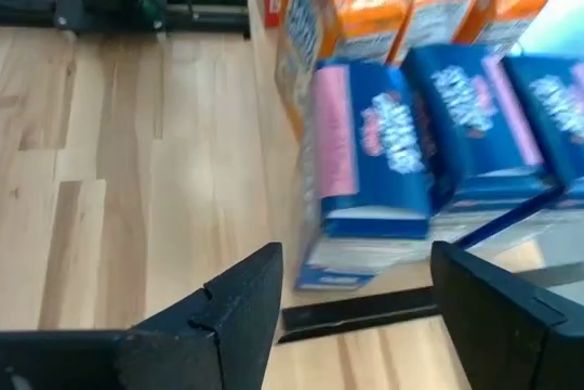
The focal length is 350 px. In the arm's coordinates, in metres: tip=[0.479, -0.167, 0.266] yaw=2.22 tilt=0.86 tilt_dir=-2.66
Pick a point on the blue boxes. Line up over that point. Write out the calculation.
Blue boxes: pixel (451, 129)
Spot straight below the gripper: (317, 307)
Error right in the image: about 0.036 m
Error up in the image: about 0.051 m
Image right, in the arm's axes = (cos(yaw), sin(yaw)) = (cos(2.22), sin(2.22)) = (-0.605, 0.797)
Image up, in the arm's axes = (-sin(yaw), cos(yaw)) = (-0.797, -0.605)
Move = error right * image right + error up * image up = 0.036 * (-0.605, 0.797) + 0.051 * (-0.797, -0.605) = (-0.062, -0.002) m
Goal = tip + move = (0.479, -0.167) + (-0.062, -0.002) = (0.417, -0.169) m
Length of the move = sqrt((-0.062)^2 + (-0.002)^2) = 0.062 m
Lined up before moving (within 0.02 m)? 0.062 >= 0.02, so no
